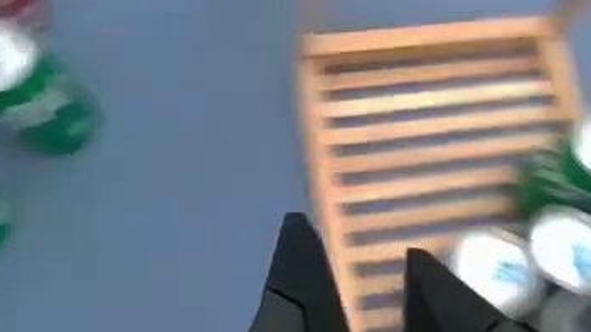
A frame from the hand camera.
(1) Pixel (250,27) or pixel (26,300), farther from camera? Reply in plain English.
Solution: That's pixel (250,27).
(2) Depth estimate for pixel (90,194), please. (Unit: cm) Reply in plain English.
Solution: Roughly 47.6 centimetres.
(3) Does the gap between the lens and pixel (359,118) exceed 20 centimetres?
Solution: yes
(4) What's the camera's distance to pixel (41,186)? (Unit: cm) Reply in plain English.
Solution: I'd say 47.8 centimetres.
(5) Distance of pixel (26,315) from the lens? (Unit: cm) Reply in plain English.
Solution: Approximately 44.6 centimetres.
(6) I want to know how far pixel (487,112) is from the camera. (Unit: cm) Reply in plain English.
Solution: I'd say 49.7 centimetres.
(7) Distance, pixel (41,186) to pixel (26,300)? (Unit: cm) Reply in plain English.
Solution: It's about 9.4 centimetres.
